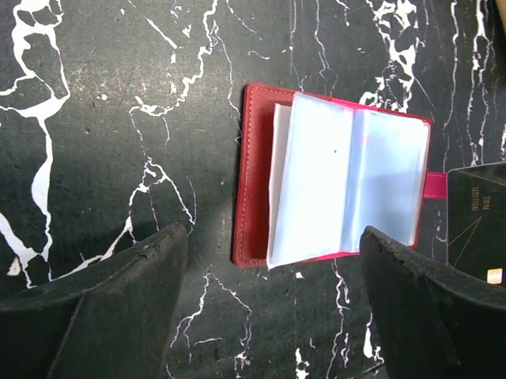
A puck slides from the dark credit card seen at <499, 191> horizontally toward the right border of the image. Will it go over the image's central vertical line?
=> No
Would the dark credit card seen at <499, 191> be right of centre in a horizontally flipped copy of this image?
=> No
